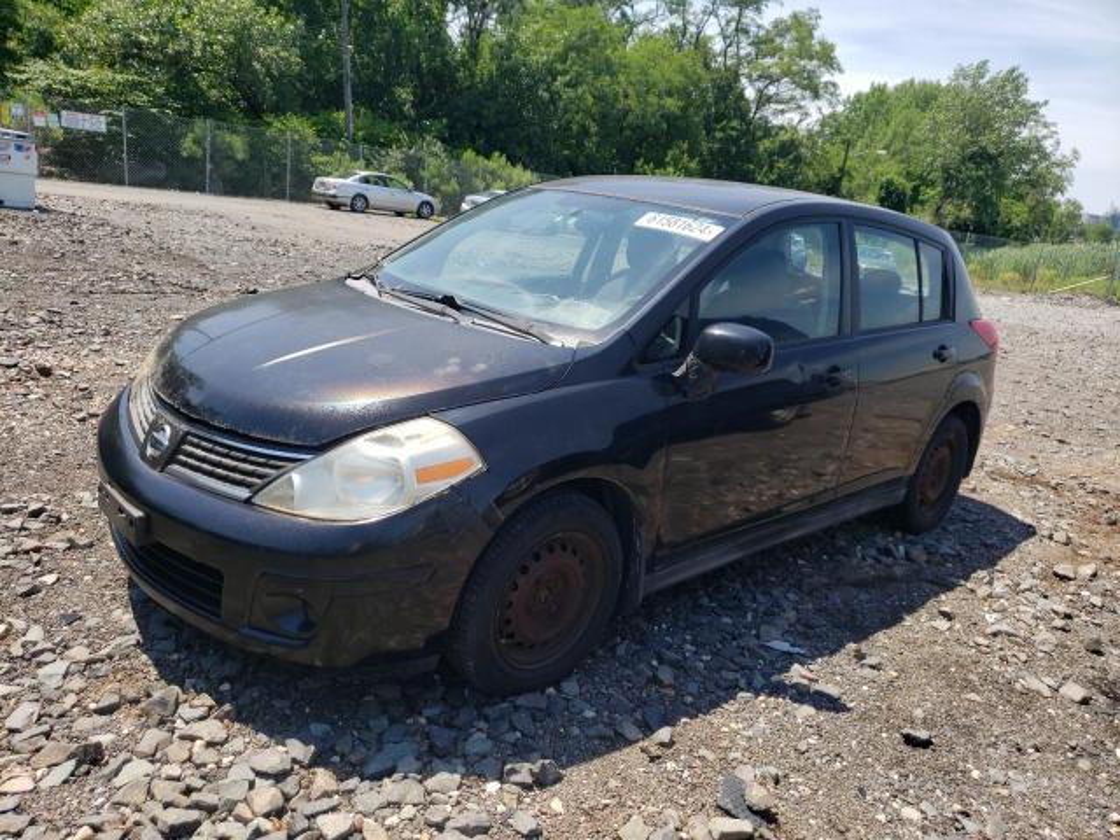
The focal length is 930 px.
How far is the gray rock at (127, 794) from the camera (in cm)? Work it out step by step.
Edge pixels: (113, 795), (147, 795)
Physical size: about 9.2 cm
Apparent size = 147 - 113 = 34 px
Depth = focal length * physical size / apparent size = 930 * 9.2 / 34 = 251.6 cm
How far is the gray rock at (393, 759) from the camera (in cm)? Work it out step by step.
Edge pixels: (363, 770), (417, 746)
Physical size: about 18.0 cm
Apparent size = sqrt((417 - 363)^2 + (770 - 746)^2) = 59 px
Depth = focal length * physical size / apparent size = 930 * 18.0 / 59 = 283.7 cm
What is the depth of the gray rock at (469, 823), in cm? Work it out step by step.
Edge pixels: (446, 824), (492, 824)
Physical size: about 12.9 cm
Apparent size = 492 - 446 = 46 px
Depth = focal length * physical size / apparent size = 930 * 12.9 / 46 = 260.8 cm
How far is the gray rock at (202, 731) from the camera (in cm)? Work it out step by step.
Edge pixels: (178, 730), (226, 740)
Physical size: about 14.8 cm
Apparent size = sqrt((226 - 178)^2 + (740 - 730)^2) = 49 px
Depth = focal length * physical size / apparent size = 930 * 14.8 / 49 = 280.9 cm
